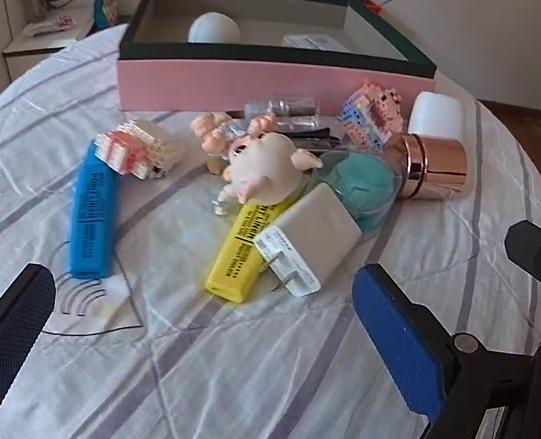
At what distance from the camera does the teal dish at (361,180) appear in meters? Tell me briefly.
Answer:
Roughly 0.217m.
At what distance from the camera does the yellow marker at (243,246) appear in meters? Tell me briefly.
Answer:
Roughly 0.185m.
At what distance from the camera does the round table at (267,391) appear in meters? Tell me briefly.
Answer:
Roughly 0.147m.
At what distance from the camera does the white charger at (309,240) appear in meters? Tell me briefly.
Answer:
Roughly 0.176m.
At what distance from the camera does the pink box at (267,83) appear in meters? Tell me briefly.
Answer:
Roughly 0.269m.
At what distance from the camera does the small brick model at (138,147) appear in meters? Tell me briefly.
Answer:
Roughly 0.199m.
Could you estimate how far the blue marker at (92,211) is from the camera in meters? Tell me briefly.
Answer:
Roughly 0.180m from the viewpoint.
